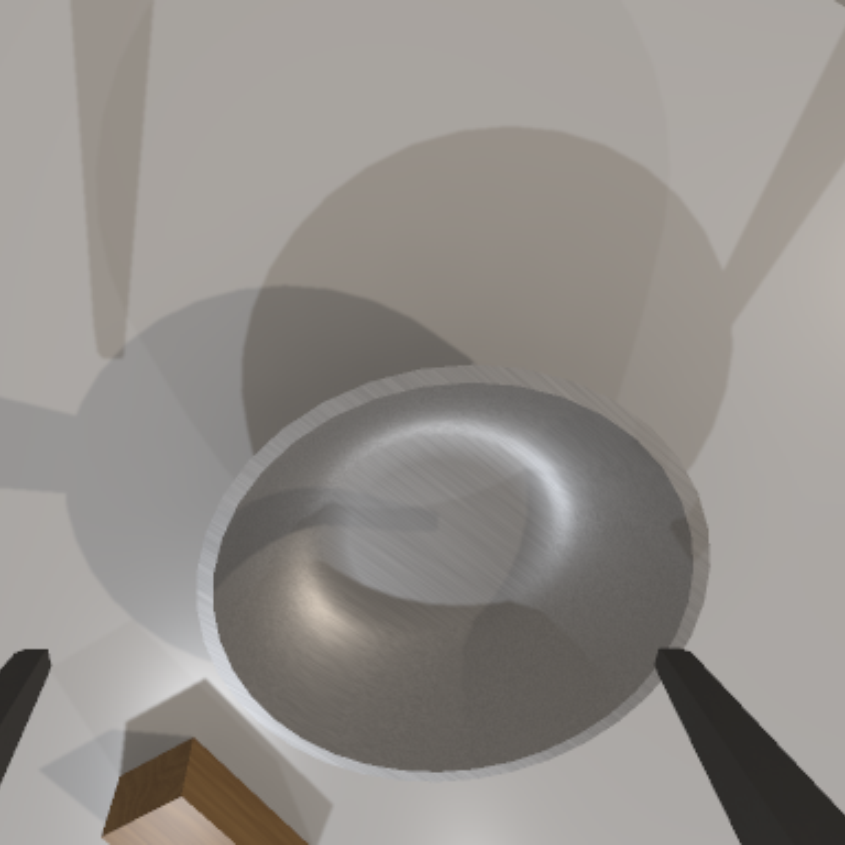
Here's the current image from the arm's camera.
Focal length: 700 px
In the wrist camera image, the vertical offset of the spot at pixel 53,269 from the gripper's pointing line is 0.059m up.
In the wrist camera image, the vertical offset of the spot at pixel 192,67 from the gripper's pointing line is 0.092m up.
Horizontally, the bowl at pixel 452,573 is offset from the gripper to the right.
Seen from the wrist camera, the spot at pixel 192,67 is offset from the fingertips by 0.026m to the left.
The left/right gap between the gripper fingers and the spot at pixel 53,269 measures 0.054m to the left.
